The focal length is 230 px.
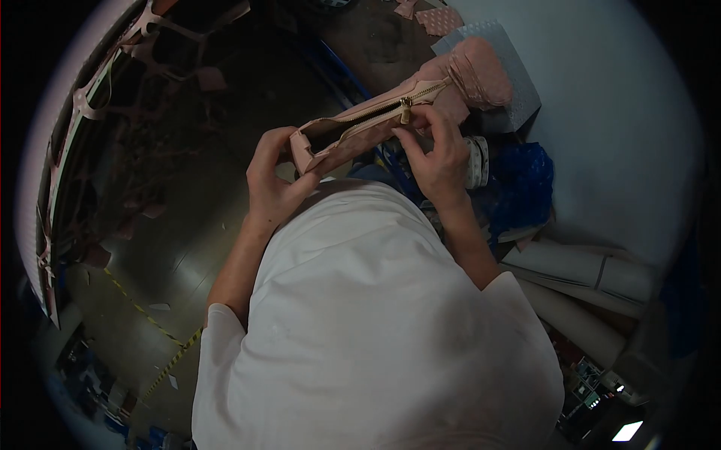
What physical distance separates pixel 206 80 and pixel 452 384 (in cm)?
92.2

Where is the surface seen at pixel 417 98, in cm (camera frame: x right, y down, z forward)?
(6.3, -16.5, 23.8)

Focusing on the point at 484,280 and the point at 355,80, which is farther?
the point at 355,80

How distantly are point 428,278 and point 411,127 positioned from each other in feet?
0.625

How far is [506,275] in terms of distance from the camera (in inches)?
11.64

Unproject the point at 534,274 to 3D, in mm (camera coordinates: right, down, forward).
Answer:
(979, 224, 1055)

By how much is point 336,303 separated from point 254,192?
0.560ft

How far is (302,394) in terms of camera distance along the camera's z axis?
0.428 feet

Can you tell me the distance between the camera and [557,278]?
39.10 inches

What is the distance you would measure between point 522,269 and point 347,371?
51.84 inches

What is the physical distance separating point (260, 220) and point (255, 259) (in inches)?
2.41

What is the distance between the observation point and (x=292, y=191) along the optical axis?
0.875ft

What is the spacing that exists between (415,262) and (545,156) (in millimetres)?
861

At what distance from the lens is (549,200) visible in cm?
74.6

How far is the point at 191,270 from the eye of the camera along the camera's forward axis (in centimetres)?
126.4

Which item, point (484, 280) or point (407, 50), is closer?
point (484, 280)

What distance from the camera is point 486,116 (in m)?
0.739

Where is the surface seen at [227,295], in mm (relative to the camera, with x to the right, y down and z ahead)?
(-200, 88, 285)

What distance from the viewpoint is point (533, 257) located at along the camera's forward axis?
3.445 feet

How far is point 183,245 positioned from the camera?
3.834 ft
